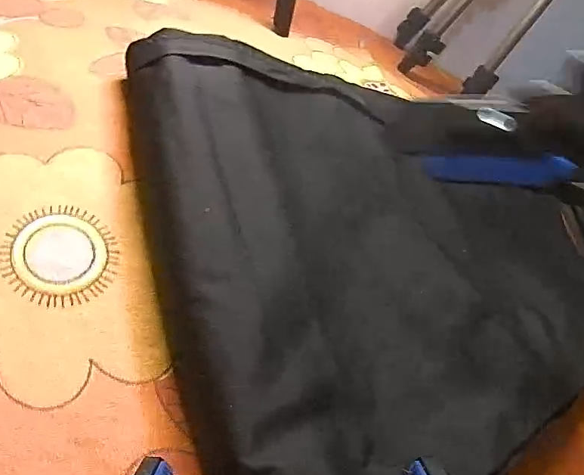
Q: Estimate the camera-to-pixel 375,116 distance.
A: Maybe 271 millimeters.
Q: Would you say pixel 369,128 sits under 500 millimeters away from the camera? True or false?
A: true
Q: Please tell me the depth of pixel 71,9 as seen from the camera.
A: The depth is 248 millimeters.
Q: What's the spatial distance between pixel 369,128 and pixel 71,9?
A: My estimate is 202 millimeters.
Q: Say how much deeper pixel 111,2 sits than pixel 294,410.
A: 153 millimeters more distance.
